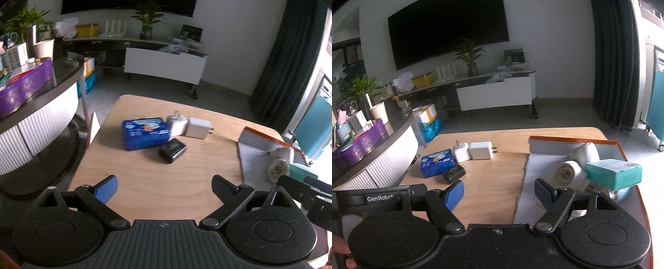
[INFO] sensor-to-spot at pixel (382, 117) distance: 575mm
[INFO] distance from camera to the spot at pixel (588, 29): 972mm
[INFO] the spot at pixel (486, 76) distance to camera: 1160mm
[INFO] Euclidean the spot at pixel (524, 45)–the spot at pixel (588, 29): 685mm
